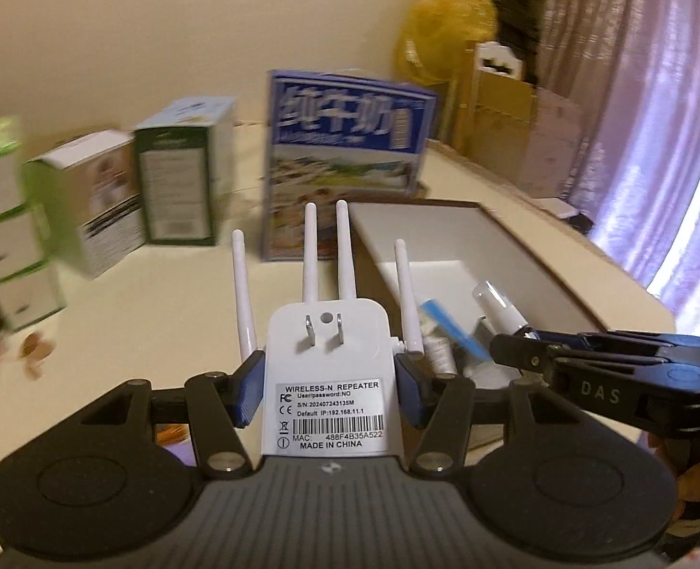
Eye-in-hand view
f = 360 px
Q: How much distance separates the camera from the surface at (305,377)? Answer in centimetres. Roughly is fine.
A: 14 cm.
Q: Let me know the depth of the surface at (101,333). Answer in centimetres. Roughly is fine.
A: 37 cm.
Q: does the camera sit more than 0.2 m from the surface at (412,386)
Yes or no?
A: No.
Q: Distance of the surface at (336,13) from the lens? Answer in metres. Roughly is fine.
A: 1.02 m.
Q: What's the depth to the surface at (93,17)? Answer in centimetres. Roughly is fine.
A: 61 cm.
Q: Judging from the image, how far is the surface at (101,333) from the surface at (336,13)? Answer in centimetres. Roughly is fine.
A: 127 cm.
